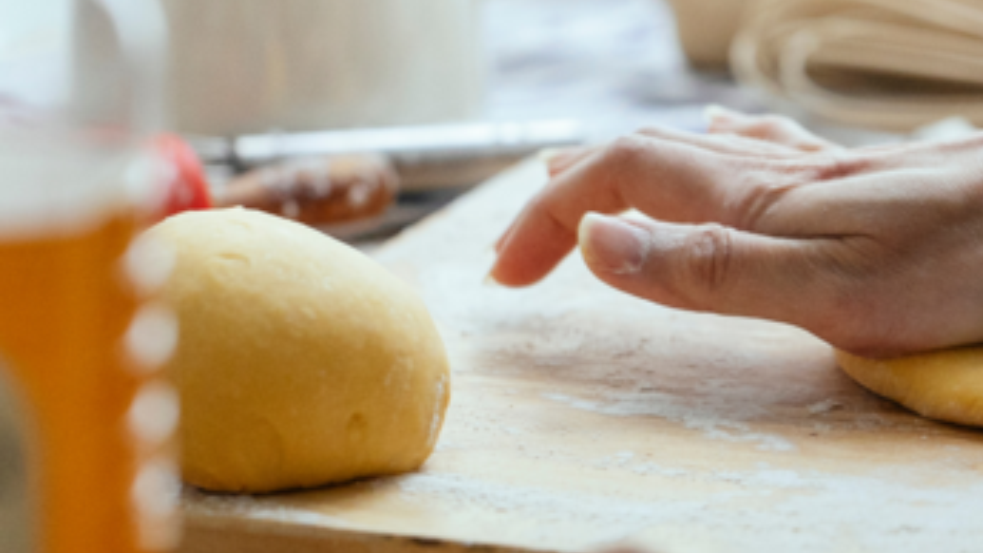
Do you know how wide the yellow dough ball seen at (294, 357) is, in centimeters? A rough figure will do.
That'd be about 8 centimeters.
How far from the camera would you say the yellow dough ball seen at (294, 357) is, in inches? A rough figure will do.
24 inches or so.
